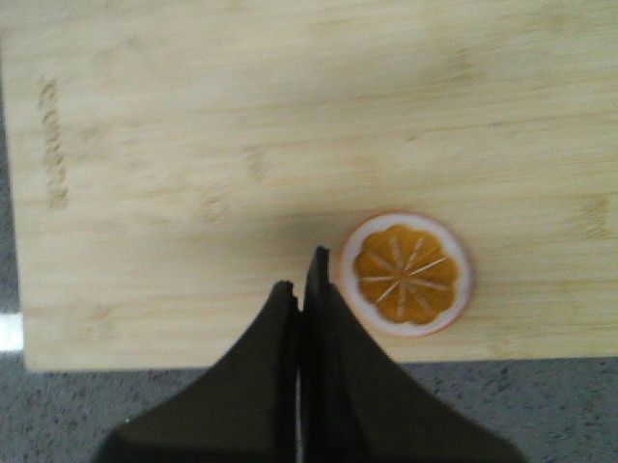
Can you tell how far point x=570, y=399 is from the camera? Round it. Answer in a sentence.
That's 0.23 m.
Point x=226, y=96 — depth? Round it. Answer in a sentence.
It's about 0.24 m away.
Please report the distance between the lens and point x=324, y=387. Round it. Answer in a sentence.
I'd estimate 0.09 m.
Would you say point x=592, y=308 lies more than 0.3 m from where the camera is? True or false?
false
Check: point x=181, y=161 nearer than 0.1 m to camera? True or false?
false
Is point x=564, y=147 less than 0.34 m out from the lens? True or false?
true
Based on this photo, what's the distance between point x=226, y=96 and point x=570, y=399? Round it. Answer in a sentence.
That's roughly 0.22 m.
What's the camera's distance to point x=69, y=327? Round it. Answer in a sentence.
It's roughly 0.24 m from the lens.
